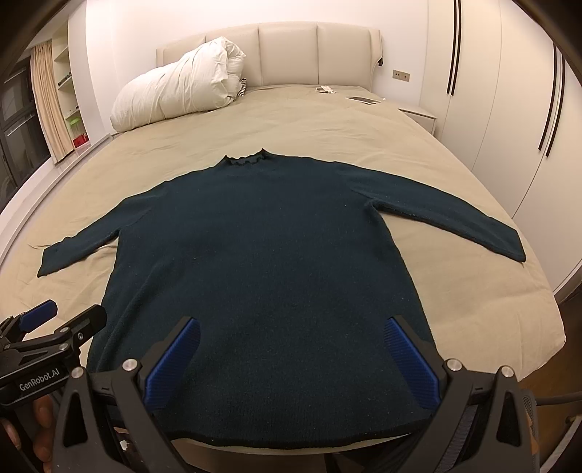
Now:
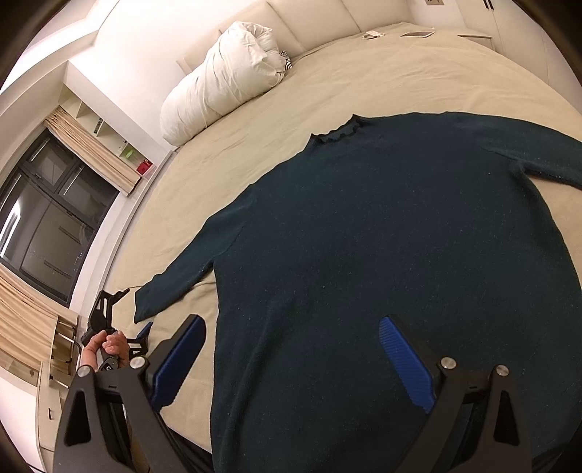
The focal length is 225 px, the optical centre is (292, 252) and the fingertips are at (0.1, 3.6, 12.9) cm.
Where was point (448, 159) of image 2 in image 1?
[317, 191]
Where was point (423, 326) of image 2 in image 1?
[258, 288]
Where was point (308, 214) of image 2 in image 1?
[199, 210]
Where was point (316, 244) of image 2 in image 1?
[198, 230]
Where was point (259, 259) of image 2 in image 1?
[155, 233]
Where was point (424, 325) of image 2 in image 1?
[259, 288]
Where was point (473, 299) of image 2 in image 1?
[302, 277]
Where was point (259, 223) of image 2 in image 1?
[162, 209]
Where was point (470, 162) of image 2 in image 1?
[334, 196]
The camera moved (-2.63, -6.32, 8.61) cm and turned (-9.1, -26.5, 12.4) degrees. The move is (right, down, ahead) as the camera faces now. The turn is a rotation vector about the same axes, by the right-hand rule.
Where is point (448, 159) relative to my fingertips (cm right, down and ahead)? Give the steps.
In image 1: (317, 191)
Lens distortion: too large to triangulate
Depth by eye ≈ 20.9 cm
Right of the camera ≈ 19.2 cm
Down from the camera ≈ -11.5 cm
Offset = (right, down, depth) - fingertips = (19.2, -11.5, 20.9) - (0.1, 3.6, 12.9) = (19.1, -15.1, 8.0) cm
Is that point where the fingertips would close? no
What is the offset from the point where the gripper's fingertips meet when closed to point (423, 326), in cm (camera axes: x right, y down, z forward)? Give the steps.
In image 1: (258, 288)
Lens distortion: too large to triangulate
Depth by eye ≈ 15.6 cm
Right of the camera ≈ 10.8 cm
Down from the camera ≈ 6.1 cm
Offset = (right, down, depth) - fingertips = (10.8, 6.1, 15.6) - (0.1, 3.6, 12.9) = (10.7, 2.5, 2.7) cm
Is that point where the fingertips would close? no
